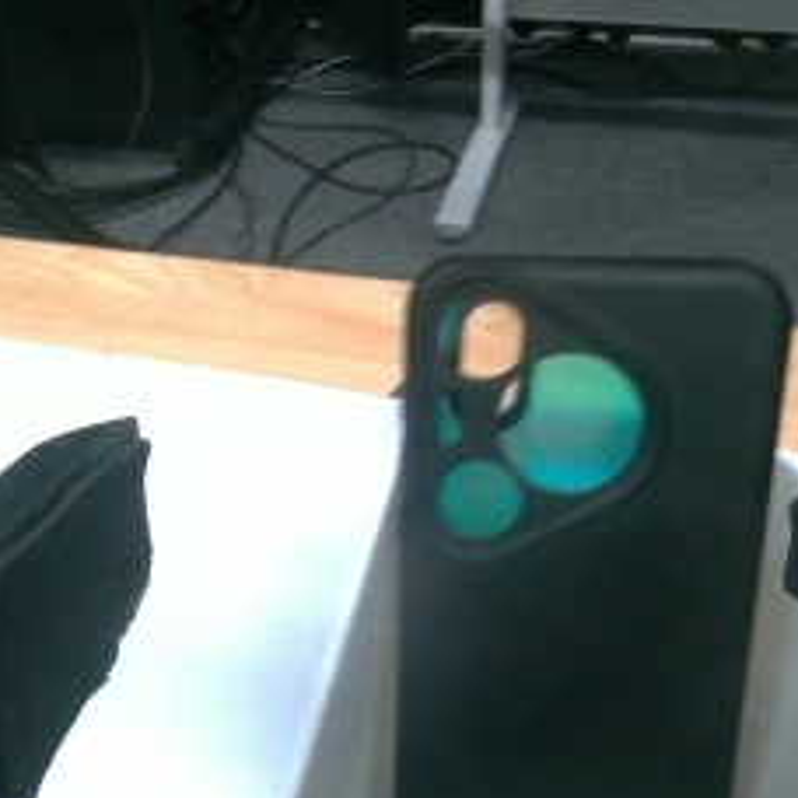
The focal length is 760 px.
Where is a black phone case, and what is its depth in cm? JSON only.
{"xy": [589, 456], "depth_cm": 16.0}
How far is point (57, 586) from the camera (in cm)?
7.3
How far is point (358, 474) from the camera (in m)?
0.293
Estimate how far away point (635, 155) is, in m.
1.571
